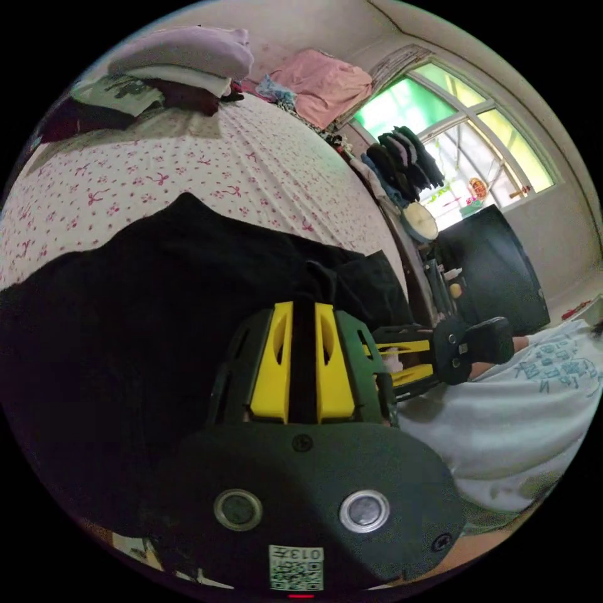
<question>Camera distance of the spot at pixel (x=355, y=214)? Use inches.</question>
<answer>I'd say 21.2in.</answer>
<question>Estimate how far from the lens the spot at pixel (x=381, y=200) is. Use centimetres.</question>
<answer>The depth is 80.9cm.</answer>
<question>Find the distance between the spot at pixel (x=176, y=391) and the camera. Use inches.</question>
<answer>Close to 4.3in.</answer>
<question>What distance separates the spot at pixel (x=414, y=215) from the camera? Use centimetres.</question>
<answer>It's about 101.2cm away.</answer>
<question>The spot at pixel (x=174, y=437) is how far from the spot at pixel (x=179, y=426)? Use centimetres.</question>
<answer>approx 1.2cm</answer>
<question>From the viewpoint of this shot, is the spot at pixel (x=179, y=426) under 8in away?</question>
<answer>Yep</answer>
